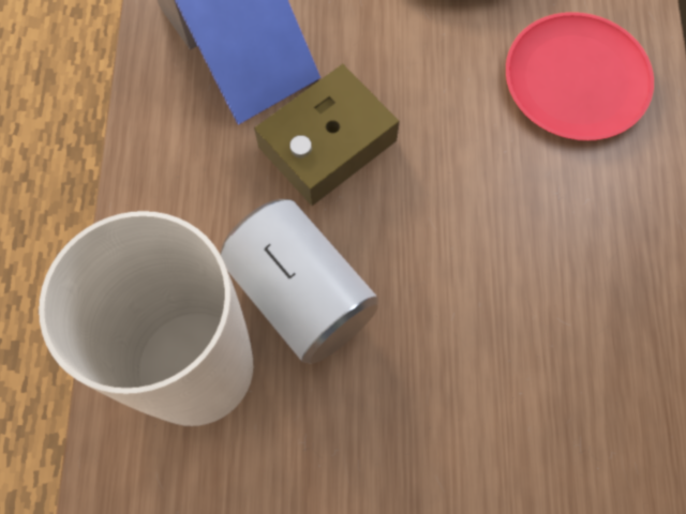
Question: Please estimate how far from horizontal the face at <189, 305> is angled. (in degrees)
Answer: 86°

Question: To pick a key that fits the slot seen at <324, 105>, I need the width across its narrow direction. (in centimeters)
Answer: 0.9 cm

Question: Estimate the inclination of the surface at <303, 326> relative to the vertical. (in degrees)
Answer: 51°

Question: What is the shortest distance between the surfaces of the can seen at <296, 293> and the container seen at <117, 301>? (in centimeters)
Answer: 1.6 cm

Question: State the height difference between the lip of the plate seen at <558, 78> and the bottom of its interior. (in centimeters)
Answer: 0.8 cm

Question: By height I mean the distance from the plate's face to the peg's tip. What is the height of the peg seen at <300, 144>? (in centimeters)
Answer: 0.7 cm

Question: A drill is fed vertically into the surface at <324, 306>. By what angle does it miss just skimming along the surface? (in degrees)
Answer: 84°

